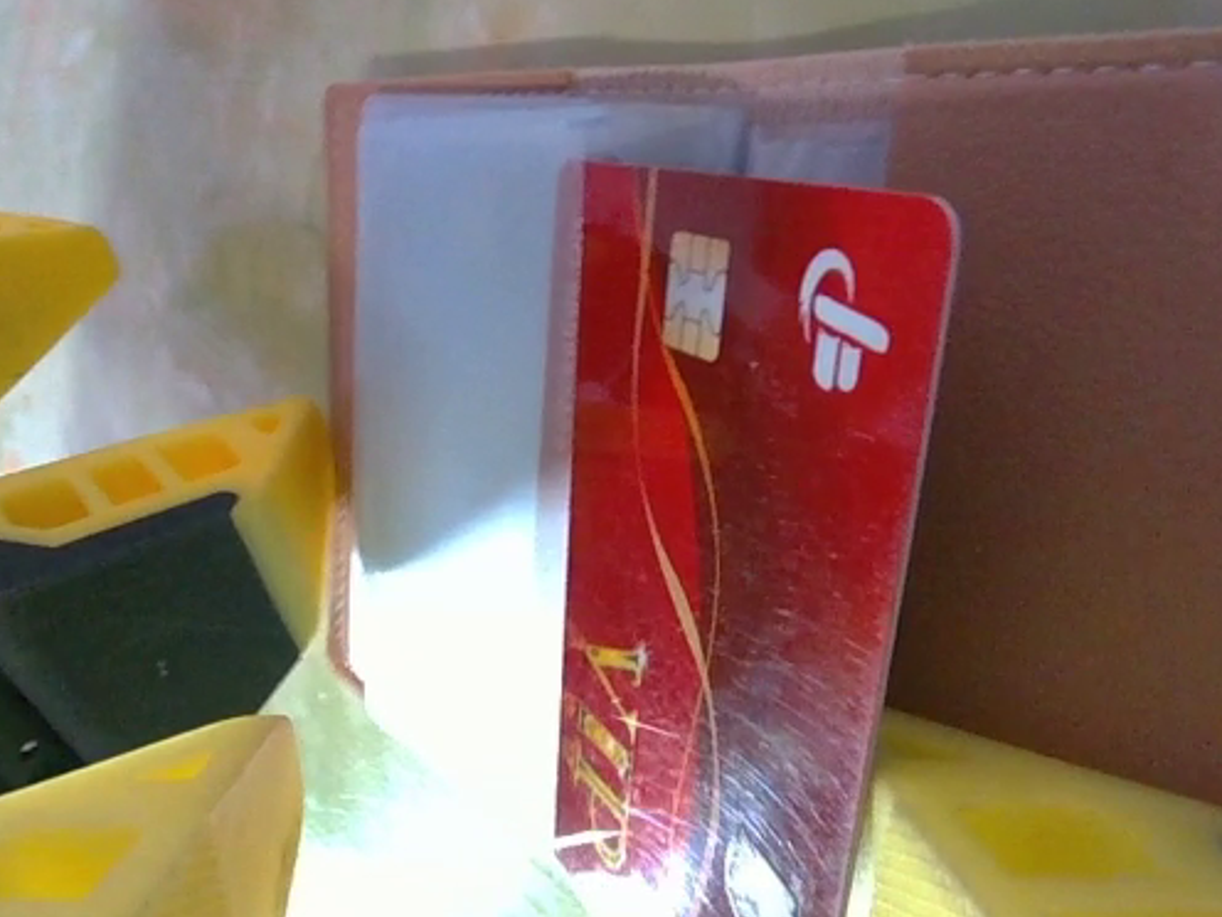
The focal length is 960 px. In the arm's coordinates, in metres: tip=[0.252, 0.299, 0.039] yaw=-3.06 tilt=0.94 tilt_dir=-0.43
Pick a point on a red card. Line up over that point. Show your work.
Red card: at (757, 548)
Where the gripper would land: (615, 727)
Gap right in the image ≈ 0.021 m
Gap up in the image ≈ 0.021 m
Image right, in the arm's axes = (cos(yaw), sin(yaw)) = (cos(-3.06), sin(-3.06)) = (-0.997, -0.082)
Image up, in the arm's axes = (-sin(yaw), cos(yaw)) = (0.082, -0.997)
Move = gap right * image right + gap up * image up = 0.021 * (-0.997, -0.082) + 0.021 * (0.082, -0.997) = (-0.019, -0.023) m
Goal = tip + move = (0.252, 0.299) + (-0.019, -0.023) = (0.233, 0.276) m
Length of the move = sqrt((-0.019)^2 + (-0.023)^2) = 0.030 m
Lined up to begin with (within 0.02 m)? 0.030 >= 0.02, so no
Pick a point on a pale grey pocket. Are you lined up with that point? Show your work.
Pale grey pocket: at (449, 351)
Where the gripper would land: (615, 727)
Gap right in the image ≈ -0.036 m
Gap up in the image ≈ 0.039 m
Image right, in the arm's axes = (cos(yaw), sin(yaw)) = (cos(-3.06), sin(-3.06)) = (-0.997, -0.082)
Image up, in the arm's axes = (-sin(yaw), cos(yaw)) = (0.082, -0.997)
Move = gap right * image right + gap up * image up = -0.036 * (-0.997, -0.082) + 0.039 * (0.082, -0.997) = (0.039, -0.036) m
Goal = tip + move = (0.252, 0.299) + (0.039, -0.036) = (0.291, 0.263) m
Length of the move = sqrt(0.039^2 + (-0.036)^2) = 0.053 m
Lined up (within 0.02 m)? 0.053 >= 0.02, so no
